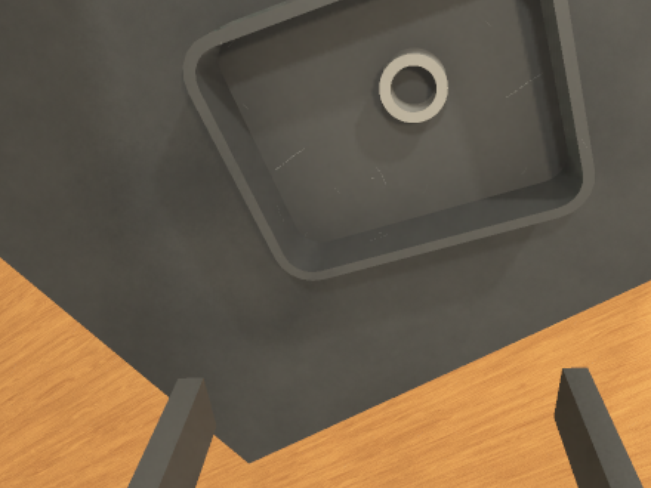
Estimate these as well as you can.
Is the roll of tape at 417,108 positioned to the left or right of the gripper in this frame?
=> Right.
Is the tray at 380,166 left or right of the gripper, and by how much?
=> Left 0.4 cm.
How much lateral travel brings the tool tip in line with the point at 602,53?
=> Right 15.2 cm.
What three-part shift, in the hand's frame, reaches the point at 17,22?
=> Left 26.0 cm, then up 3.5 cm, then forward 32.7 cm.
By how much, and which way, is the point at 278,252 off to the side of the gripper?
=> Left 8.2 cm.
